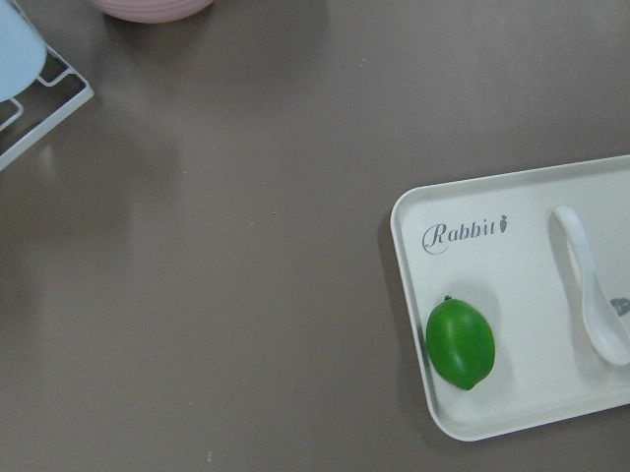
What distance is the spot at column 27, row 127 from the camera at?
0.414 m
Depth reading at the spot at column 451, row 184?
0.431 m
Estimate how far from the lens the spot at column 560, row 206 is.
0.447 m
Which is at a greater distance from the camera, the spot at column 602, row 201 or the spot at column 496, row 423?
the spot at column 602, row 201
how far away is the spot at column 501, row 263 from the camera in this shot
0.428 m
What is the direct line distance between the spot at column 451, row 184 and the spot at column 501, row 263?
0.087 m
